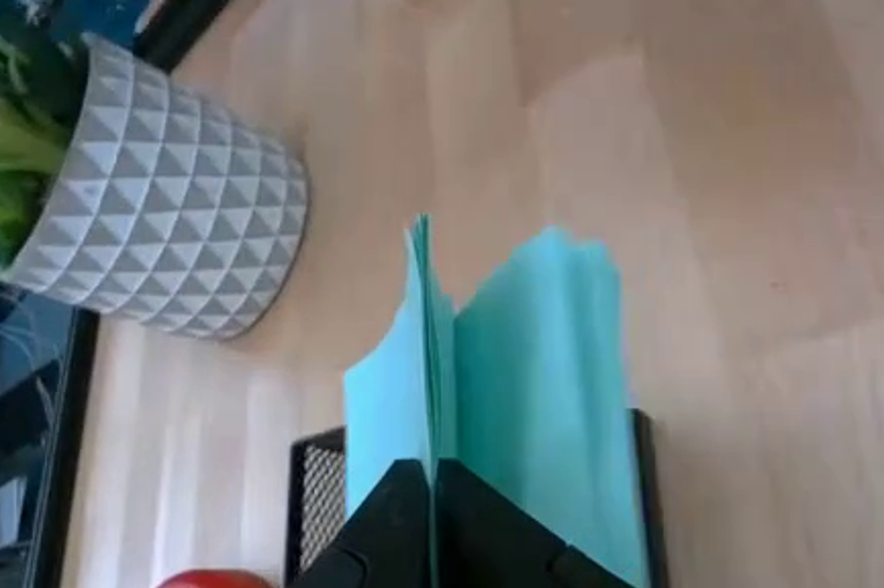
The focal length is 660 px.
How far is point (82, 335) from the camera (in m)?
0.57
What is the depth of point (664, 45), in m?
0.22
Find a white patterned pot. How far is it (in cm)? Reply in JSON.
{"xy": [162, 246], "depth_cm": 31.2}
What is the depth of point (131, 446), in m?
0.45
